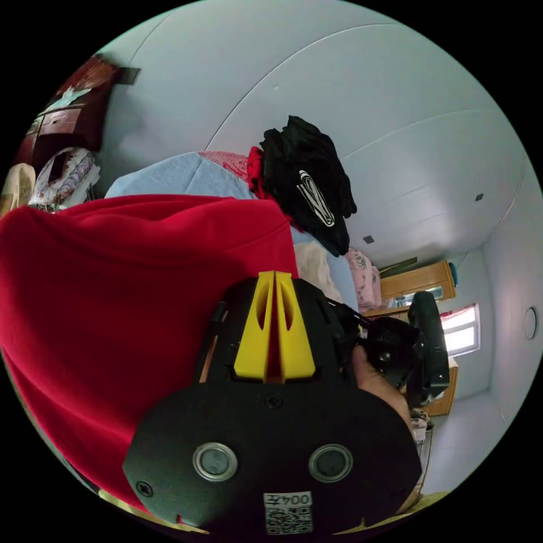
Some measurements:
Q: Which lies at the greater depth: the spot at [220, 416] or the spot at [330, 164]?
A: The spot at [330, 164] sits farther back.
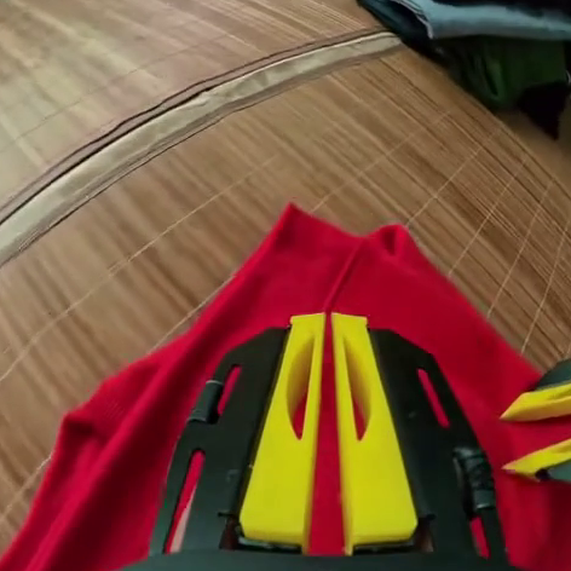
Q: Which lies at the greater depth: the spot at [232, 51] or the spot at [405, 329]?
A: The spot at [232, 51] sits farther back.
